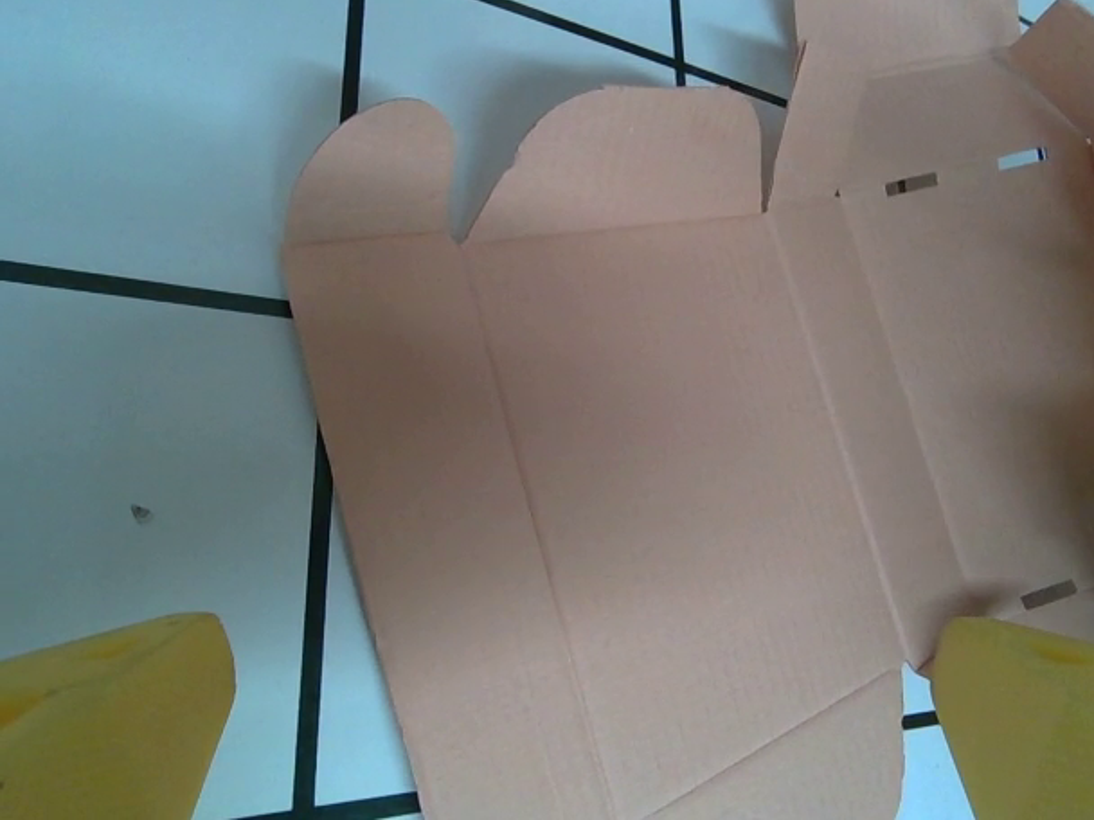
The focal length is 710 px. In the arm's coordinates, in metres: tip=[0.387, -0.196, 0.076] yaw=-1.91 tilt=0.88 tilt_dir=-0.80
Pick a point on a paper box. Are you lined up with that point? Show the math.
Paper box: pixel (686, 452)
Where the gripper would land if lowered vertically: (430, 637)
Offset right in the image ≈ 0.068 m
Offset up in the image ≈ 0.046 m
Image right, in the arm's axes = (cos(yaw), sin(yaw)) = (cos(-1.91), sin(-1.91)) = (-0.333, -0.943)
Image up, in the arm's axes = (-sin(yaw), cos(yaw)) = (0.943, -0.333)
Move = offset right × image right + offset up × image up = 0.068 × (-0.333, -0.943) + 0.046 × (0.943, -0.333) = (0.021, -0.079) m
New position = tip + move = (0.387, -0.196) + (0.021, -0.079) = (0.408, -0.275) m
Length of the move = √(0.021² + (-0.079)²) = 0.082 m
Lined up (within 0.02 m)? 0.082 ≥ 0.02, so no
